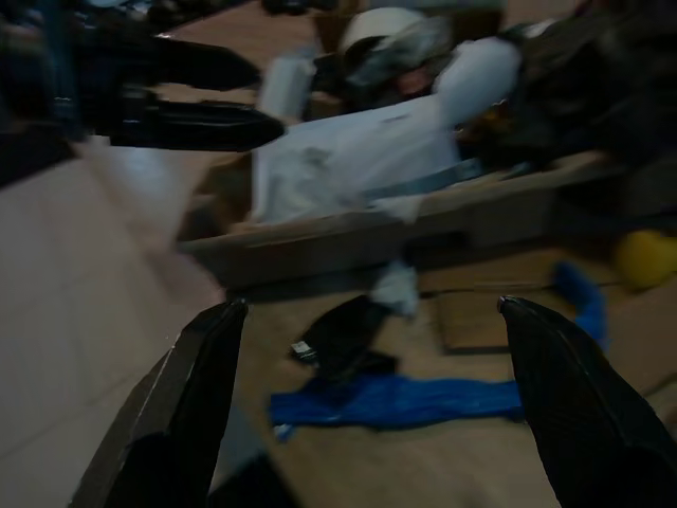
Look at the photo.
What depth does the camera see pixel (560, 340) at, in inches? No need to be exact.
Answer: About 3 inches.
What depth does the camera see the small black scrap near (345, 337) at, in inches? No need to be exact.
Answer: About 8 inches.
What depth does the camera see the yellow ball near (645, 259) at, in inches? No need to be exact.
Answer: About 8 inches.
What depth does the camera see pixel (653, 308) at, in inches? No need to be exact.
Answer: About 8 inches.
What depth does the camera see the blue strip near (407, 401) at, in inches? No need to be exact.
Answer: About 8 inches.
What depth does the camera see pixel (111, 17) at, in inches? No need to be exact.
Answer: About 9 inches.
